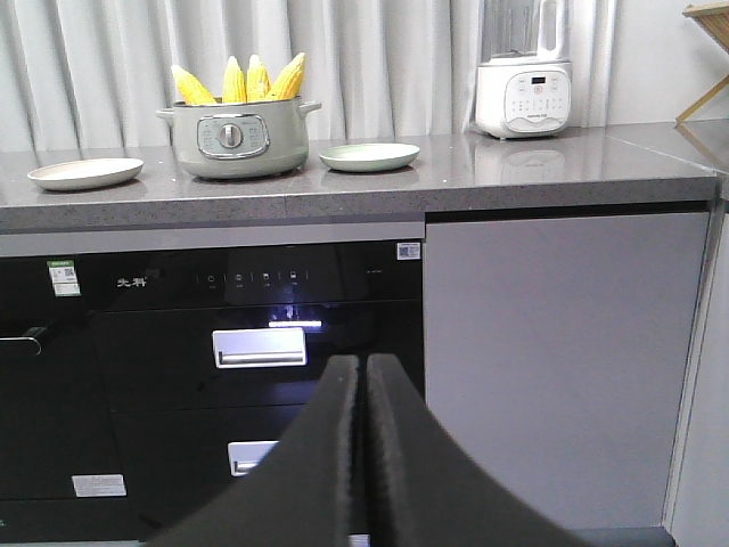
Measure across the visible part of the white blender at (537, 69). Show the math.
Actual size: about 20.2 cm
Edges: (478, 69), (571, 69)
Size in pixels = 571 - 478 = 93 px
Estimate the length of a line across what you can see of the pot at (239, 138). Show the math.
Actual size: about 24.0 cm
Edges: (173, 141), (306, 136)
Size in pixels = sqrt((306 - 173)^2 + (141 - 136)^2) = 133 px
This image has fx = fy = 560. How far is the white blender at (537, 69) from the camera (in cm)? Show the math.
Depth = focal length * actual size / size in pixels = 560 * 20.2 / 93 = 121.6 cm
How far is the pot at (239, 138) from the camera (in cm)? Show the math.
Depth = focal length * actual size / size in pixels = 560 * 24.0 / 133 = 101.1 cm
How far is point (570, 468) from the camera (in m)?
1.098
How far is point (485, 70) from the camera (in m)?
1.311
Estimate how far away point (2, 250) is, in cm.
95.1
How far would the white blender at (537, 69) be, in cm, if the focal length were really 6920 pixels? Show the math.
Depth = focal length * actual size / size in pixels = 6920 * 20.2 / 93 = 1503.1 cm
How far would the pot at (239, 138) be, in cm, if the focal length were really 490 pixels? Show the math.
Depth = focal length * actual size / size in pixels = 490 * 24.0 / 133 = 88.4 cm
